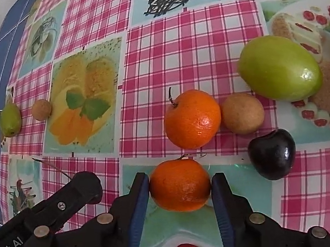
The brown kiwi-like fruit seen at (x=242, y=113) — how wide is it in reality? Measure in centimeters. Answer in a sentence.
Edge to edge, the brown kiwi-like fruit seen at (x=242, y=113) spans 2.6 cm.
